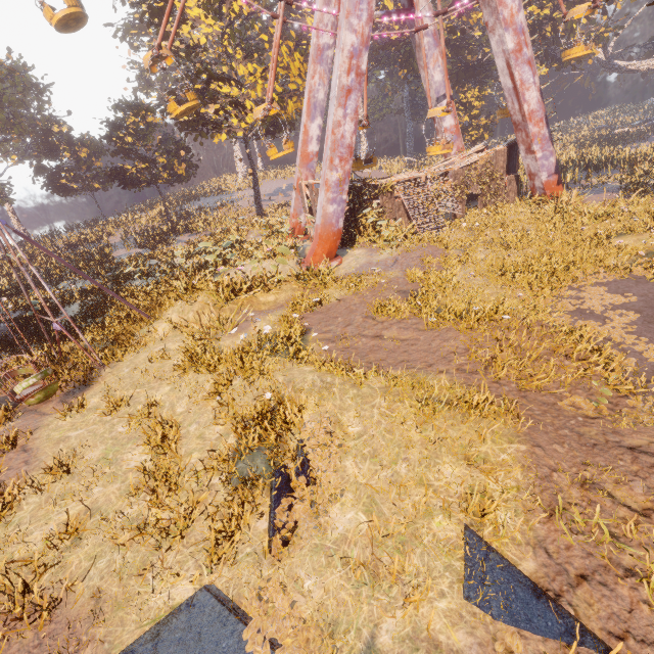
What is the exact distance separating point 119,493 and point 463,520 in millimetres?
6394

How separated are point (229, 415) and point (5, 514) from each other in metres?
4.59

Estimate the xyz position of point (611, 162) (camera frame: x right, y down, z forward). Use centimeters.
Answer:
(2353, -1356, 2703)

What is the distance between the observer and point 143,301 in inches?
677

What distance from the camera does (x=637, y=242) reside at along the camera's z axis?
42.2 feet

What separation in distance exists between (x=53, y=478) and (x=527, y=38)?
26068mm

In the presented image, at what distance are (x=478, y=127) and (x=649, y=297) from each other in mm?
36089

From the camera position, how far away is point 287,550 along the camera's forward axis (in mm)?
4863

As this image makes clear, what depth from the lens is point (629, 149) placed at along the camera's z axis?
33.6 meters

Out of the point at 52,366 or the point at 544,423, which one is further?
the point at 52,366

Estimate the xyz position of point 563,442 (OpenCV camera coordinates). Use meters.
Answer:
(3.95, 1.94, 5.46)

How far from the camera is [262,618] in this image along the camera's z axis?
13.9 ft

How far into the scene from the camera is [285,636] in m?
4.03

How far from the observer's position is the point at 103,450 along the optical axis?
25.4 feet

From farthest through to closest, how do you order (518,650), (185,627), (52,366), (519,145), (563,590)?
(519,145) > (52,366) > (185,627) > (563,590) > (518,650)

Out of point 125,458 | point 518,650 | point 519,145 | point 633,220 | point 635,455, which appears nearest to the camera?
point 518,650

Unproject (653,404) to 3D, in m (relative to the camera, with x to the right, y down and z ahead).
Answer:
(6.49, 1.53, 6.50)

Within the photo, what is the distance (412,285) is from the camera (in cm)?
1279

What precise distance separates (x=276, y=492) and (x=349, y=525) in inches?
53.1

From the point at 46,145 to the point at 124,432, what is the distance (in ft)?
142

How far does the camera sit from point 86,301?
1897cm

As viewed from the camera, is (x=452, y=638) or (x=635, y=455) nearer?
(x=452, y=638)

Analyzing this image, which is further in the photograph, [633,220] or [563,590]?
[633,220]
